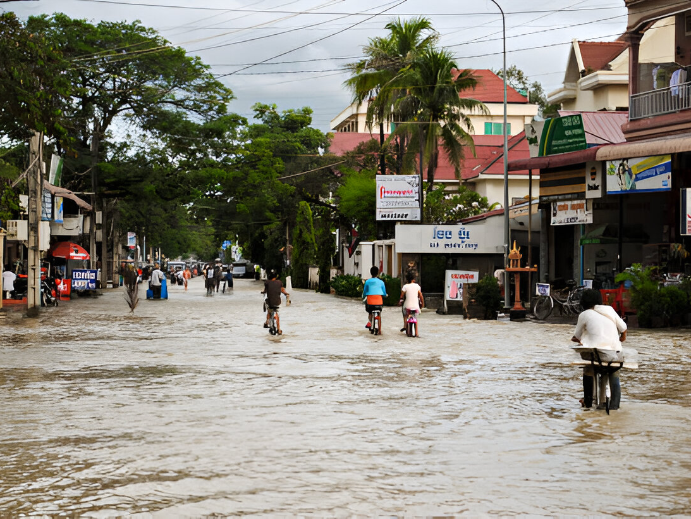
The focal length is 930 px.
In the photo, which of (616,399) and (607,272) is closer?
(616,399)

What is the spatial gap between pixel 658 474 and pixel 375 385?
20.3 ft

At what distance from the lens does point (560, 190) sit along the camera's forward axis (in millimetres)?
31475

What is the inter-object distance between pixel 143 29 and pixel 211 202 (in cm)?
2660

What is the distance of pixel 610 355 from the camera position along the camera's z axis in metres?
10.5

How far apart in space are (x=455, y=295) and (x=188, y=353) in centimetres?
1536

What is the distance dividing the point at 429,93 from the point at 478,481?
3811 centimetres

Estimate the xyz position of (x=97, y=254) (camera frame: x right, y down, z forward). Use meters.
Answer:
(-16.54, -0.32, 62.19)

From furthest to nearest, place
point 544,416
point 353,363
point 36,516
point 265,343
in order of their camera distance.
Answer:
point 265,343 → point 353,363 → point 544,416 → point 36,516

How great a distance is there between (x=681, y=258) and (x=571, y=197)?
186 inches

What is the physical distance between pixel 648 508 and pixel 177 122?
46.4 meters

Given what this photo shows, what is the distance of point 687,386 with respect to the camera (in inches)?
523

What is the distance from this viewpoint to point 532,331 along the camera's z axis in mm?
23885

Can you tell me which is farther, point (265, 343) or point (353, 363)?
point (265, 343)

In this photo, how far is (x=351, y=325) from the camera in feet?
86.6

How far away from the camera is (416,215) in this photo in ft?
135

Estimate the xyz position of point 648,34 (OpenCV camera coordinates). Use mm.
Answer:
(13717, -10181, 41929)

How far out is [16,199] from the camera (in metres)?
20.0

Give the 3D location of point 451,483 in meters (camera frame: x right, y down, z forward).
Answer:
(0.82, 1.75, 7.24)

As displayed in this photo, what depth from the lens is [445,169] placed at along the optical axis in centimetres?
6466

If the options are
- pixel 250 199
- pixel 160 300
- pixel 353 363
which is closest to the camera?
pixel 353 363

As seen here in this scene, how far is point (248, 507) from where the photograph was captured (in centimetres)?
655

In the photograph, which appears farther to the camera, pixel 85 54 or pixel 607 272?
pixel 85 54
